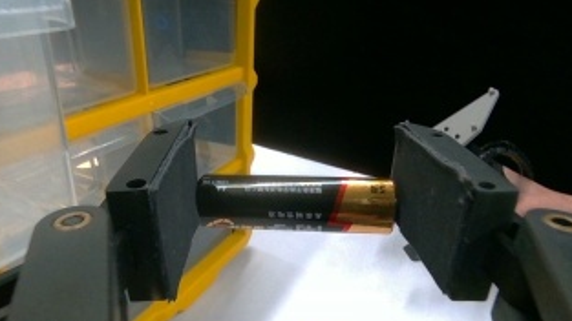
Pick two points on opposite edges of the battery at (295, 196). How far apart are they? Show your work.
Actual size ≈ 1.6 cm
Endpoints: (295, 228), (296, 175)
Size in pixels = √((296 - 295)² + (228 - 175)²) = 53 px
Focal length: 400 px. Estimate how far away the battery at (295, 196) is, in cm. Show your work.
Depth = focal length · actual size / size in pixels = 400 · 1.6 / 53 = 12.1 cm
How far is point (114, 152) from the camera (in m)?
0.262
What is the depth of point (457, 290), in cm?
8.7
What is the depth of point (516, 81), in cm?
66.0
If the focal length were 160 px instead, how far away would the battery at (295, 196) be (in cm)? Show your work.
Depth = focal length · actual size / size in pixels = 160 · 1.6 / 53 = 4.8 cm
